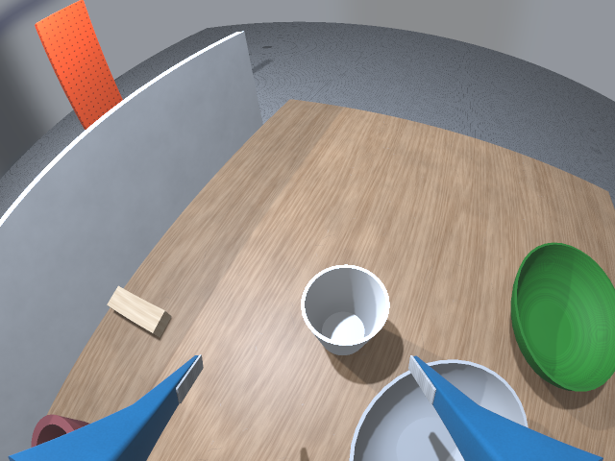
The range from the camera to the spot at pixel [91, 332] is 40 centimeters.
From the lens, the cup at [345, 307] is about 30 centimeters away.
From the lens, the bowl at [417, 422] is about 23 centimeters away.
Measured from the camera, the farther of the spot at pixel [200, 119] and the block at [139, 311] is the spot at pixel [200, 119].
